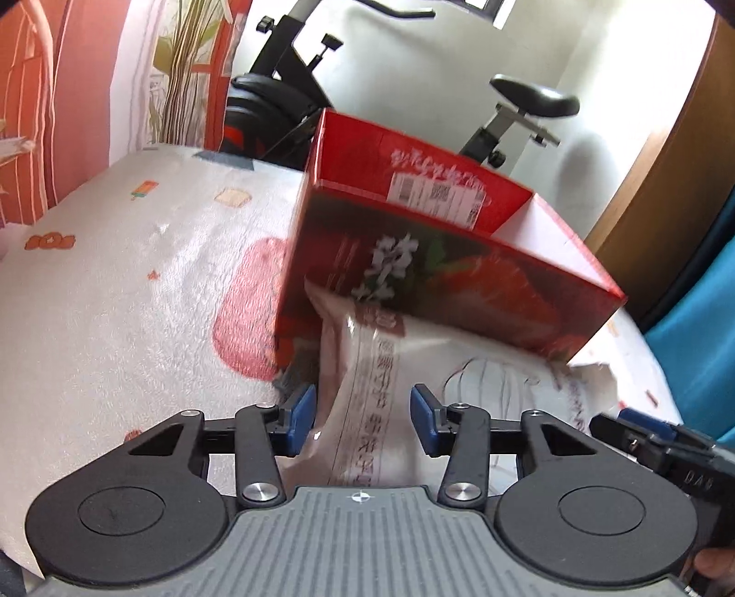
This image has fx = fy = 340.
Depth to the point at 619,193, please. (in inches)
22.0 inches
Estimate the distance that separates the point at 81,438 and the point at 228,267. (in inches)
7.7 inches
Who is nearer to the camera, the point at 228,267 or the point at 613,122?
The point at 228,267
